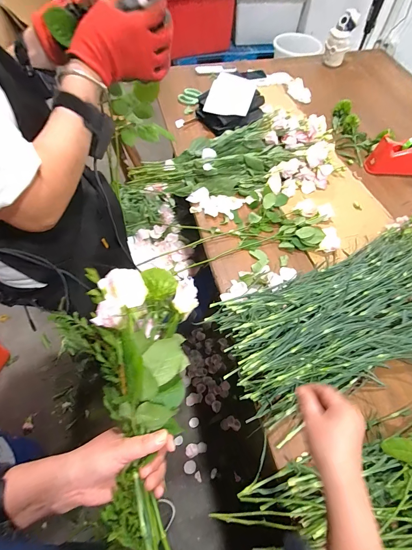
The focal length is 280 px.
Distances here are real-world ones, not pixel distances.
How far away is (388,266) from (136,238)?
81.2cm

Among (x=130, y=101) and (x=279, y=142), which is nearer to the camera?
(x=130, y=101)

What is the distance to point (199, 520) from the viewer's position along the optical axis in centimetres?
103.8

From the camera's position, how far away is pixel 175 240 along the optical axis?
1.077 m

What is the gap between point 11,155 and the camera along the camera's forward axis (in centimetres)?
37.5

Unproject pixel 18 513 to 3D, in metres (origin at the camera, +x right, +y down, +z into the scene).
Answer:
(-0.197, 0.253, 0.287)

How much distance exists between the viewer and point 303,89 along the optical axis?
4.310 feet

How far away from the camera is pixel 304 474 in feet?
1.543

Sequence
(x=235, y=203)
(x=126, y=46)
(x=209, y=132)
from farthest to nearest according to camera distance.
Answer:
(x=209, y=132)
(x=235, y=203)
(x=126, y=46)

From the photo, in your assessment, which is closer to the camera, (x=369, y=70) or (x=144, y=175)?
(x=144, y=175)

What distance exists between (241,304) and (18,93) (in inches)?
19.50

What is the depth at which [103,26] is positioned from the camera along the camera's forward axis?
1.399 ft

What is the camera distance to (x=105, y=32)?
42.9 centimetres

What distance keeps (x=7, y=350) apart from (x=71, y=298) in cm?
111.0

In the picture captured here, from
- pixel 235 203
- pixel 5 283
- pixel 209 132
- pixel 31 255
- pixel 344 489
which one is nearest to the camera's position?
pixel 344 489

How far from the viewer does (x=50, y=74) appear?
57.6 cm

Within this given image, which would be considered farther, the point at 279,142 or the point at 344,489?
the point at 279,142

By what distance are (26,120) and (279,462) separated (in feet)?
2.347

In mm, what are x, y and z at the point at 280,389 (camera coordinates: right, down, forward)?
(154, 238, 553)

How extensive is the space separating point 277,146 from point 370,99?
2.330 feet

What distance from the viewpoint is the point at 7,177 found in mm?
366

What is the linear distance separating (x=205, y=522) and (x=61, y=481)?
106.1 centimetres

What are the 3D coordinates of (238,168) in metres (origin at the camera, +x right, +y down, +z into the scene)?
(0.104, -0.324, 0.908)
